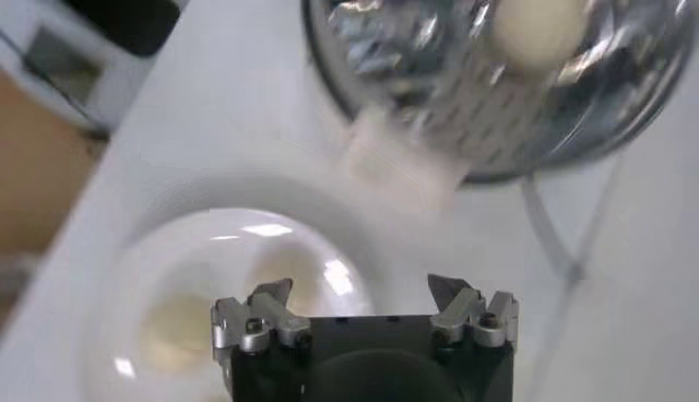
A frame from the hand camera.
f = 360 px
1. From the camera, how far is the plate at (x=209, y=273)?
[A] 32.5 inches
[B] 7.8 inches
[C] 66.4 inches
[D] 15.9 inches
[D]
2. How much further from the lens than the spot at (x=374, y=57) is the spot at (x=256, y=36)?
[A] 2.9 inches
[B] 4.9 inches
[B]
3. What's the z-distance of the spot at (x=398, y=219) from the camera?
[A] 17.6 inches
[B] 3.7 inches
[C] 8.1 inches
[A]
